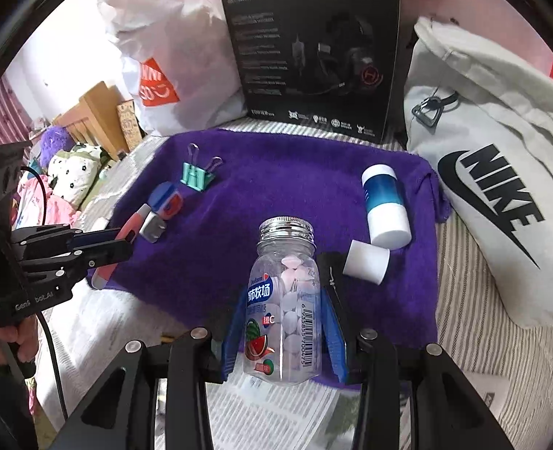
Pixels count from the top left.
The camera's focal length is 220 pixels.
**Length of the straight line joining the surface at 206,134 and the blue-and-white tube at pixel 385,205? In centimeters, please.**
23.4

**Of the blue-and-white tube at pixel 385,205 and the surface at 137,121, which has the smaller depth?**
blue-and-white tube at pixel 385,205

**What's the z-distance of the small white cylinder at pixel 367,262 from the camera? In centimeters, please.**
15.2

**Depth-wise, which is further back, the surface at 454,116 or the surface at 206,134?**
surface at 206,134

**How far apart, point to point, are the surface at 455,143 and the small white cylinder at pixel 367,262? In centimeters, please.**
15.2

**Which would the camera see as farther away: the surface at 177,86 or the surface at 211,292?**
surface at 177,86

